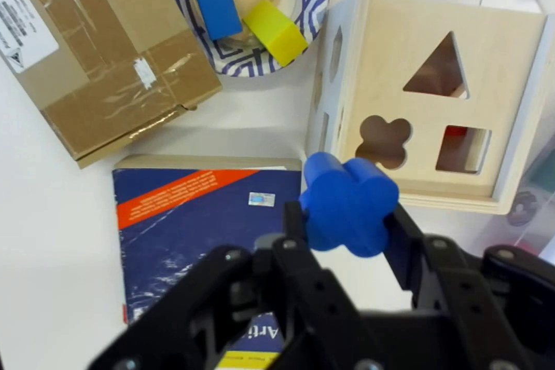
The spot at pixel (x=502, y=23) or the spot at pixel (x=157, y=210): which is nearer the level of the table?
the spot at pixel (x=157, y=210)
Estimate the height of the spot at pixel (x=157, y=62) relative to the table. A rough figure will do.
roughly 0.06 meters
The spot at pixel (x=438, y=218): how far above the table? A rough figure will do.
roughly 0.00 meters
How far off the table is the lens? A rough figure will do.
roughly 0.40 meters
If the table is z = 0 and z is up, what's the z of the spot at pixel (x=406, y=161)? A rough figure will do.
roughly 0.13 meters
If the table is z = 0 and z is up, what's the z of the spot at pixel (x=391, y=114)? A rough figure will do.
roughly 0.13 meters
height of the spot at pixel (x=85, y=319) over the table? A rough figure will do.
roughly 0.00 meters
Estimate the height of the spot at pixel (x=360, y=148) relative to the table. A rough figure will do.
roughly 0.12 meters
